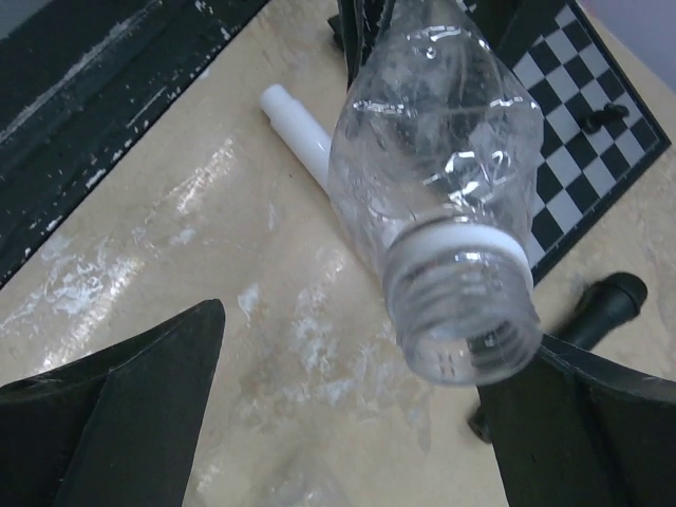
[request] Say which is more distant from the camera: the surface at (521,446) or the surface at (634,150).
[reply] I'd go with the surface at (634,150).
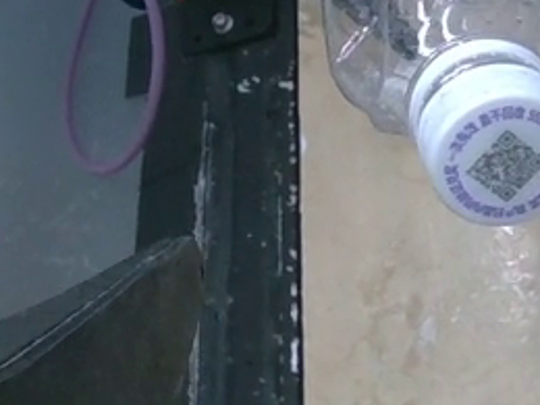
[request] Say which is more distant from the camera: the surface at (293,23) or the surface at (439,241).
[reply] I'd go with the surface at (293,23).
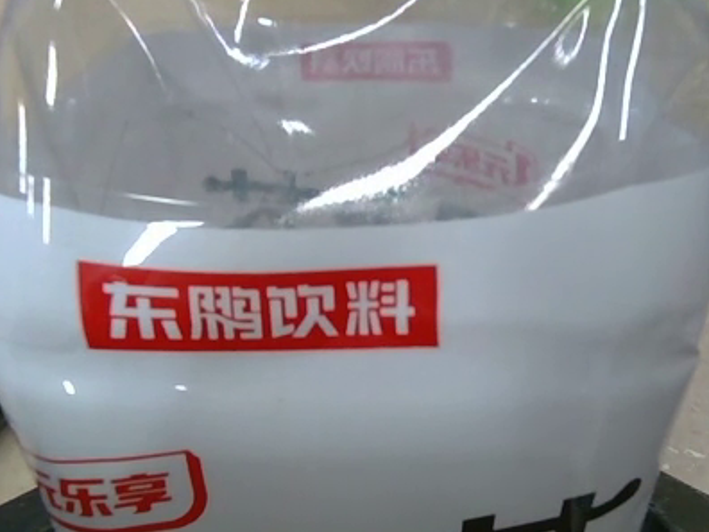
[request] Say which is more distant from the camera: the surface at (4,427) or the surface at (362,498).
[reply] I'd go with the surface at (4,427).
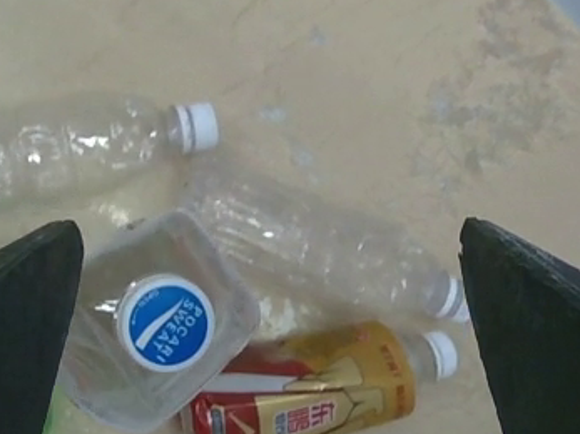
[request] Say which is more distant from the camera: the surface at (507,381) or the surface at (427,406).
[reply] I'd go with the surface at (427,406).
